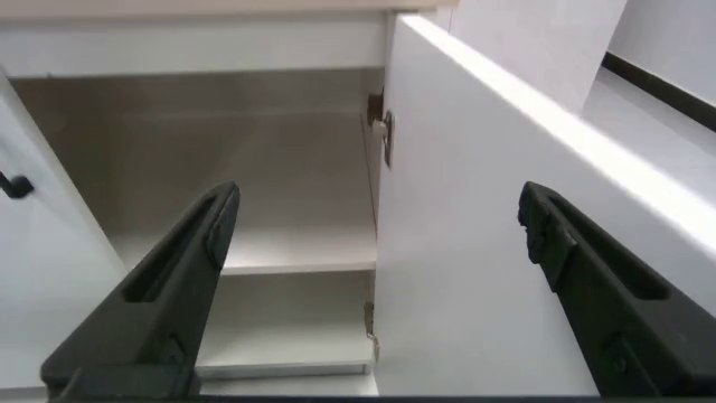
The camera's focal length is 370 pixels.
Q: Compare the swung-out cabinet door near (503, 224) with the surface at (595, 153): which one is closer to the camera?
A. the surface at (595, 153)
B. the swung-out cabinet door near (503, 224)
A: A
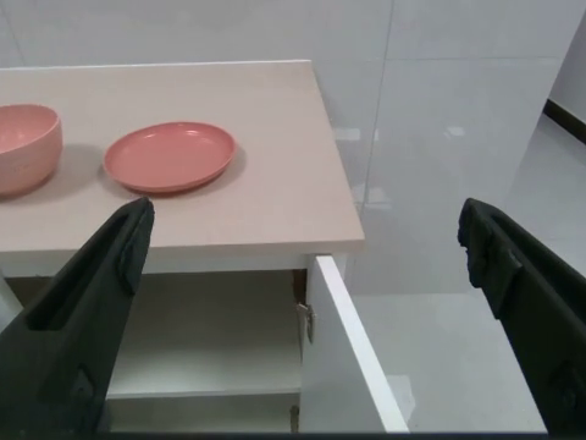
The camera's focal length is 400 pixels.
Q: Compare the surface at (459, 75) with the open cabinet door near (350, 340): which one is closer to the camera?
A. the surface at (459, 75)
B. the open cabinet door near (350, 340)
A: B
